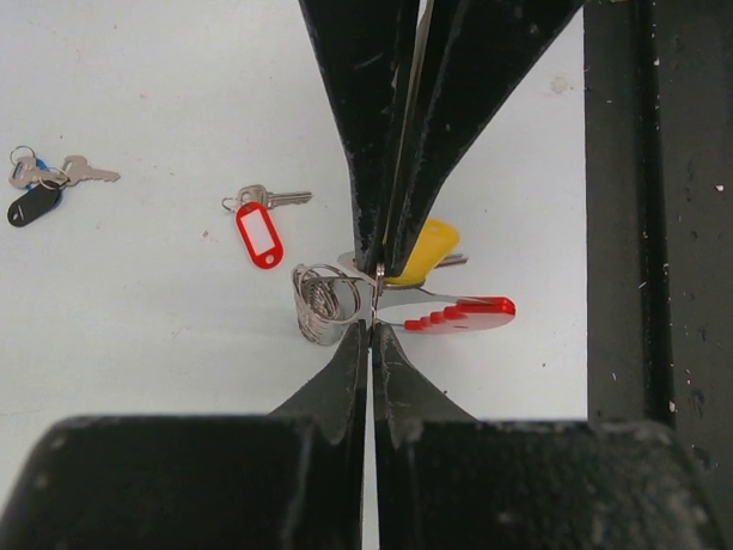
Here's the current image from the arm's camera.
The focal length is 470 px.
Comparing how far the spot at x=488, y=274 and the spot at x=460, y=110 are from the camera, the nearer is the spot at x=460, y=110.
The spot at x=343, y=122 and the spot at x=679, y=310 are 10 inches apart.
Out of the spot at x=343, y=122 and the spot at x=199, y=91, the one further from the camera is the spot at x=199, y=91.
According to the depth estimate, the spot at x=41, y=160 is 15 inches from the camera.
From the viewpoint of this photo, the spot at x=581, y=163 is 11 inches away.
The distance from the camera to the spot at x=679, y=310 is 10 inches.
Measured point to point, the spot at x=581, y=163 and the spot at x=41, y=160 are 16 inches apart.
